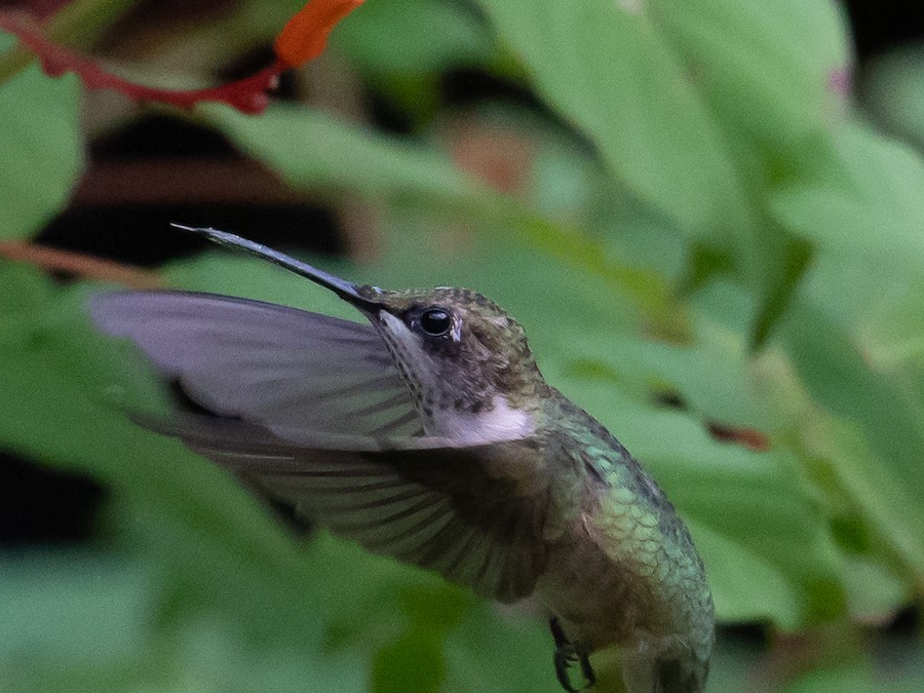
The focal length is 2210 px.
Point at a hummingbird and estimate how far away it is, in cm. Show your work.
Pixel: (445, 472)
Endpoints: (105, 295), (710, 655)
Apparent span = √((710 - 105)² + (655 - 295)²) = 704 px
Real span ≈ 6.9 cm
Distance = focal length × real span / apparent span = 2210 × 6.9 / 704 = 21.7 cm
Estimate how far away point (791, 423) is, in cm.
25.5
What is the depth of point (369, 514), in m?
0.20
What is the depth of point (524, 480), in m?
0.21
